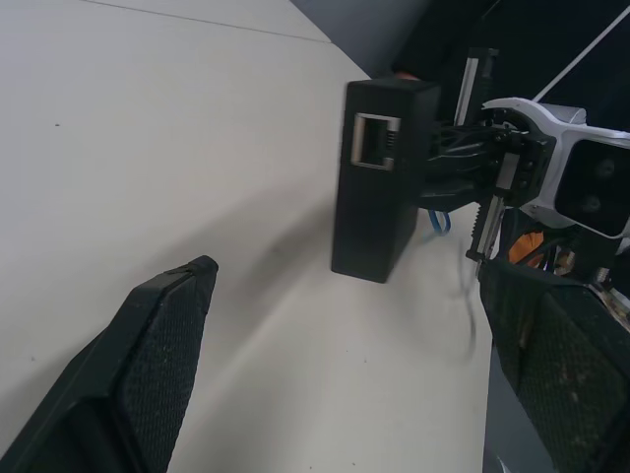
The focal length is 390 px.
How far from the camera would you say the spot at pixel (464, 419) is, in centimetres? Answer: I'd estimate 22.7 centimetres.
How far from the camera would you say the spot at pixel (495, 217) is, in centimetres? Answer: I'd estimate 20.9 centimetres.
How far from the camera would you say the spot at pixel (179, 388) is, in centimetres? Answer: I'd estimate 7.7 centimetres.
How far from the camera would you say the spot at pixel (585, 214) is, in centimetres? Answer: I'd estimate 18.4 centimetres.
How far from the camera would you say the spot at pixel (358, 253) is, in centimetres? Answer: I'd estimate 13.4 centimetres.
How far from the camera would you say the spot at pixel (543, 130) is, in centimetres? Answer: I'd estimate 19.1 centimetres.
